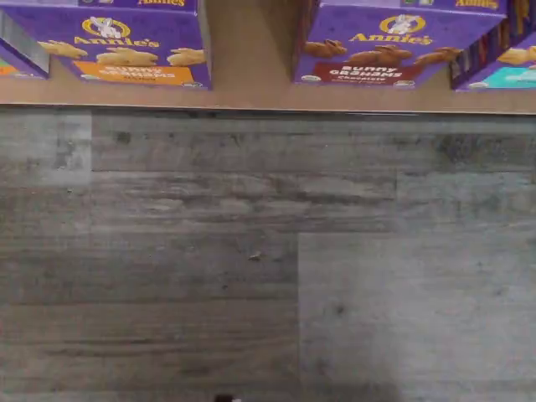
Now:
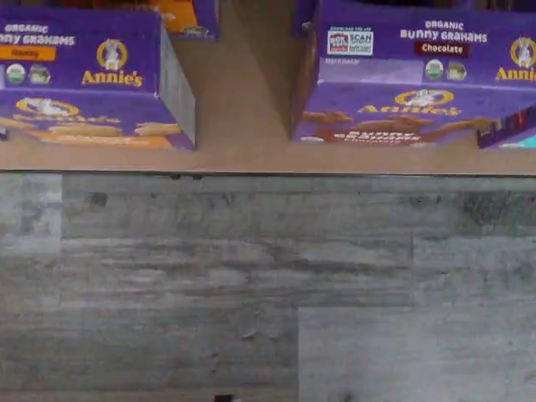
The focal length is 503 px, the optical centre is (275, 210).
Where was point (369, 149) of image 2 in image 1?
[359, 89]
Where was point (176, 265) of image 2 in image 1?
[191, 196]
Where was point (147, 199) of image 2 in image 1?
[166, 138]
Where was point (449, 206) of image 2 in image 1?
[427, 146]
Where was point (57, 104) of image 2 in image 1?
[115, 24]
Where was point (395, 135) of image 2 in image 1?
[381, 70]
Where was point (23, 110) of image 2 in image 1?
[85, 31]
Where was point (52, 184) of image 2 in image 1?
[82, 124]
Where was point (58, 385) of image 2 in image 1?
[89, 298]
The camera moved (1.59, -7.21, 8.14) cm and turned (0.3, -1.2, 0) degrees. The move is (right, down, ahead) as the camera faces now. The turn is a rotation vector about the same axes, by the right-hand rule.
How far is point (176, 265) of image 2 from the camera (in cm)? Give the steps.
In image 1: (191, 196)
Lens distortion: small
With the camera's turn undone = (191, 196) rotated by (-0.3, 1.2, 0) degrees = (202, 199)
Parallax in y = 199 - 265 = -66 px
Pixels from centre = 199 - 210 = -11 px
Depth = (focal length * move down - pixels from centre * move ahead) / parallax = (503 * (-7.21) - (-11) * 8.14) / (-66) = (-3626.63 - (-89.54)) / (-66) = -3537.09 / (-66) = 53.6 cm
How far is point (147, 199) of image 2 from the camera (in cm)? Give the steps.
In image 1: (166, 138)
Lens distortion: small
With the camera's turn undone = (166, 138) rotated by (-0.3, 1.2, 0) degrees = (177, 141)
Parallax in y = 141 - 199 = -58 px
Pixels from centre = 141 - 210 = -69 px
Depth = (focal length * move down - pixels from centre * move ahead) / parallax = (503 * (-7.21) - (-69) * 8.14) / (-58) = (-3626.63 - (-561.66)) / (-58) = -3064.97 / (-58) = 52.8 cm
